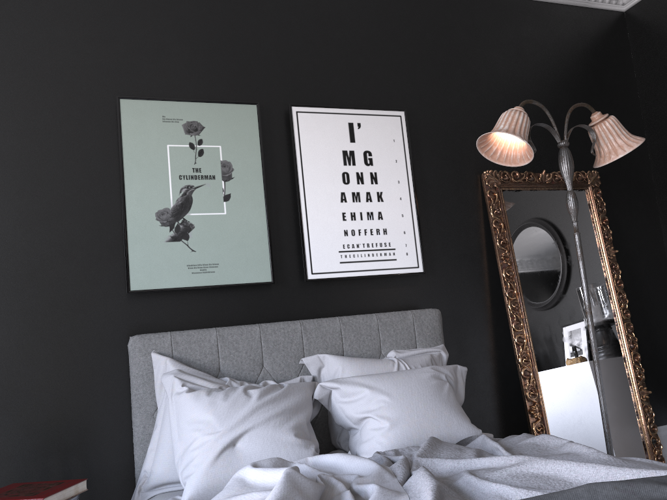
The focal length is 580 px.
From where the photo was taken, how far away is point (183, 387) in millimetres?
2649

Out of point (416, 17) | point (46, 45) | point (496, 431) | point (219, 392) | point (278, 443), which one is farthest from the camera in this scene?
point (416, 17)

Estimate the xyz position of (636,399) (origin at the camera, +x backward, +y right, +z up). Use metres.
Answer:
(-3.85, 2.02, -0.92)

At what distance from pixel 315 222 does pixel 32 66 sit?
1.73 m

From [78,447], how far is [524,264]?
9.37 feet

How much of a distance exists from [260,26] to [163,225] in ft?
4.59

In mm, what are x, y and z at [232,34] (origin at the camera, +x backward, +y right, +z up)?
(-3467, -608, 1365)

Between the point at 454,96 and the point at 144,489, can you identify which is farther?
the point at 454,96

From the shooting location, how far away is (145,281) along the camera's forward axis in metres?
3.04

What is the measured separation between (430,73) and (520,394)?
2.22 metres

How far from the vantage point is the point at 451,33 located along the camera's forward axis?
4.02 meters

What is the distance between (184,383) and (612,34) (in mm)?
4168

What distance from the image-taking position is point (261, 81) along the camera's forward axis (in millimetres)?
3485

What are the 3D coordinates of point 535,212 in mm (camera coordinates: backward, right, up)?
(-3965, 1389, 336)

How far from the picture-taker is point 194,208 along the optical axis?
10.4ft

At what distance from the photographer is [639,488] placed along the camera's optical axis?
1.48 metres

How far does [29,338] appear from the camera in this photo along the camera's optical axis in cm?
286

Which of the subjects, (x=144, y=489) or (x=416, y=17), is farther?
(x=416, y=17)

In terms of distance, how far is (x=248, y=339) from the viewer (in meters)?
3.06

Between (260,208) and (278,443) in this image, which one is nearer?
(278,443)

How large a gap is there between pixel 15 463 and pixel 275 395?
4.34 feet

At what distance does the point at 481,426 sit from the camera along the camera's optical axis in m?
3.63

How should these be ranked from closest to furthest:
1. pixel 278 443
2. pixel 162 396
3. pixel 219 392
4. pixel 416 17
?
1. pixel 278 443
2. pixel 219 392
3. pixel 162 396
4. pixel 416 17
